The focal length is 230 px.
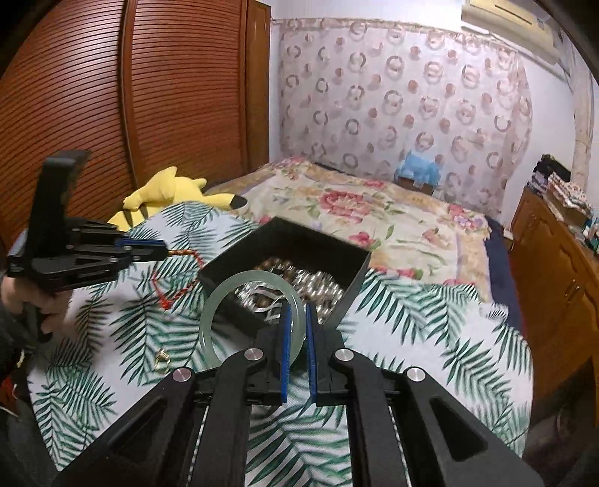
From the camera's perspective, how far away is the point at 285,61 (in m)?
1.649

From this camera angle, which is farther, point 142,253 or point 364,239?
point 364,239

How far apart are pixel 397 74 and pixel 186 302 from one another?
2.045 meters

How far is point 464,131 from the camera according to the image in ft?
4.194

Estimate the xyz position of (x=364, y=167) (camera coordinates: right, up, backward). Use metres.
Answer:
(0.598, 0.764, -1.922)

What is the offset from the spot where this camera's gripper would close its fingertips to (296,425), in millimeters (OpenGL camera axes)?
(-3, -104, -20)

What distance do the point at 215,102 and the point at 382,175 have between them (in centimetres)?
149.6

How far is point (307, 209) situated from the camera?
101.2cm

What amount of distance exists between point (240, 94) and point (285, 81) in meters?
1.053

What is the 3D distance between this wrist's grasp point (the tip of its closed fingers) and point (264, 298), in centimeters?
11.5

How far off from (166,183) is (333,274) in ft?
2.129

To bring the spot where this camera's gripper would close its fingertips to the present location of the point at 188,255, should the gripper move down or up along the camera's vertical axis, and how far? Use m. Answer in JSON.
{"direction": "up", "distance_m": 0.033}

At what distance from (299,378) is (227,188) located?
39.38 inches

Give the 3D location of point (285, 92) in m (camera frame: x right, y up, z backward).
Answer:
(-0.124, 1.557, -1.853)

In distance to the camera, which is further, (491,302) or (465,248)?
(465,248)

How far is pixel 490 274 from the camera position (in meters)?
0.682

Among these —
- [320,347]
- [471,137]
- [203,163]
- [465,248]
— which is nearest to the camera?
[320,347]

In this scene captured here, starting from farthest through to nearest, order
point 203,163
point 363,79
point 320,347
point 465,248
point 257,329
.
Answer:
point 363,79 > point 203,163 > point 465,248 > point 257,329 > point 320,347

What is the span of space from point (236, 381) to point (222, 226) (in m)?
0.340

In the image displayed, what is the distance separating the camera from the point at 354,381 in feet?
0.199

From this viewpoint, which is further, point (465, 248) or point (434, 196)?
point (434, 196)

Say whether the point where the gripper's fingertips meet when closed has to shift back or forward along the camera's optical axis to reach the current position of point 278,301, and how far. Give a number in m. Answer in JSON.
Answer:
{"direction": "forward", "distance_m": 0.108}

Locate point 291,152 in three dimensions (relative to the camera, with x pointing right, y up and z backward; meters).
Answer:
(-0.070, 1.028, -2.215)

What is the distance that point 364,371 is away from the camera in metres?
0.064

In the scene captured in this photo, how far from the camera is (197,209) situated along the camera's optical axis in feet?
1.394

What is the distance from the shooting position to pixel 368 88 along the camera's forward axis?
150.4 centimetres

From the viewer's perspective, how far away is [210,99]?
93.0cm
